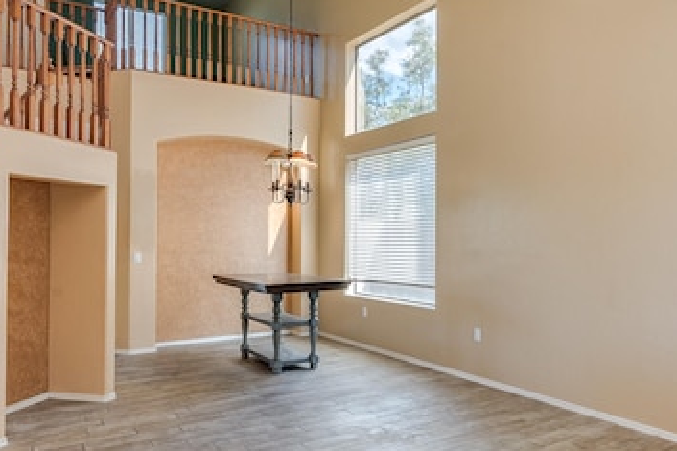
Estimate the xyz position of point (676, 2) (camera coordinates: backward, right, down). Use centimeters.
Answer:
(-358, 224, -147)

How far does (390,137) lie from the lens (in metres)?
6.43

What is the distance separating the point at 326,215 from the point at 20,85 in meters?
3.68

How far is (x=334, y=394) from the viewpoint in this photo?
16.1 ft

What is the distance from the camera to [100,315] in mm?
4800

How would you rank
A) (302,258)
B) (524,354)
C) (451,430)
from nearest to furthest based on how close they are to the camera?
(451,430) < (524,354) < (302,258)

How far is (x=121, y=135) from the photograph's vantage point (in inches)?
268

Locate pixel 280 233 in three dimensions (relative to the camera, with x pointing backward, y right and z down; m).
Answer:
(-8.07, -0.76, 0.11)

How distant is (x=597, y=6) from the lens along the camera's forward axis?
409 centimetres

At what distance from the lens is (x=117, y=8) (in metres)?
6.87

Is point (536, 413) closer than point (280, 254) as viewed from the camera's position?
Yes

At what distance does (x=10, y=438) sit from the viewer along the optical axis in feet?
13.3

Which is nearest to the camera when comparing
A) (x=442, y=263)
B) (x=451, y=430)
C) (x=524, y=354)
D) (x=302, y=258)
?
(x=451, y=430)

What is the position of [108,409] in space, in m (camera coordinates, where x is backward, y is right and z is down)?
(-4.64, -1.75, 1.42)

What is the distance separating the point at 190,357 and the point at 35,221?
2.35m

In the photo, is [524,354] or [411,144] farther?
[411,144]

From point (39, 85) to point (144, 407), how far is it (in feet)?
8.24

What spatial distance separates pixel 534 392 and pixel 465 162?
84.5 inches

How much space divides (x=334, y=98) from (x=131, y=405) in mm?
4456

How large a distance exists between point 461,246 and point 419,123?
4.76ft

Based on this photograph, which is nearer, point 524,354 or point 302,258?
point 524,354

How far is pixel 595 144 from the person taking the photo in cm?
408

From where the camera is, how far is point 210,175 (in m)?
7.62
